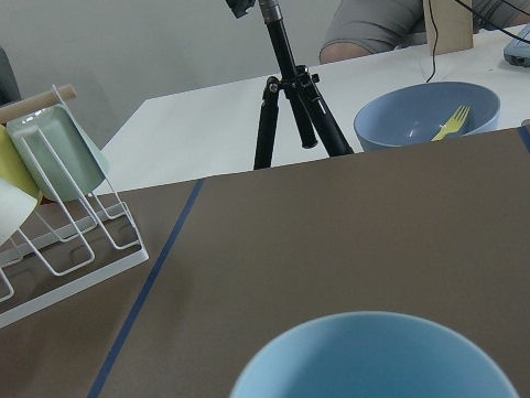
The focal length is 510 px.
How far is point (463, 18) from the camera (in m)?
1.055
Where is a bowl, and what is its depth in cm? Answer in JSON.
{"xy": [406, 117], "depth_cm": 76.1}
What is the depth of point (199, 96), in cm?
123.2
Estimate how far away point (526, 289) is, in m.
0.398
